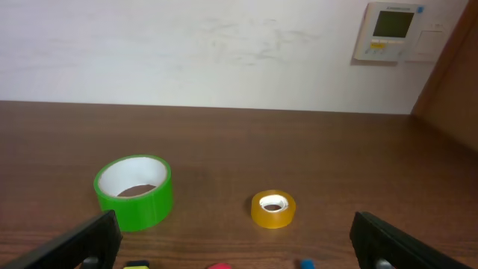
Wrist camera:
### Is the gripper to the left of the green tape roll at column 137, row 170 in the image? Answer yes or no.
no

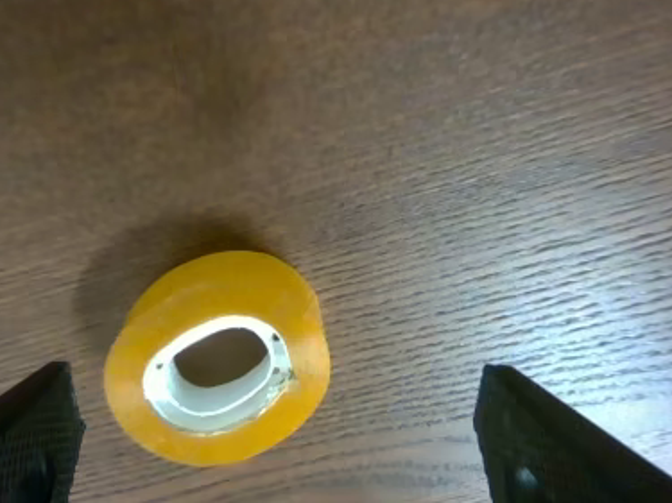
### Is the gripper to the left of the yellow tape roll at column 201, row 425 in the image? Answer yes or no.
no

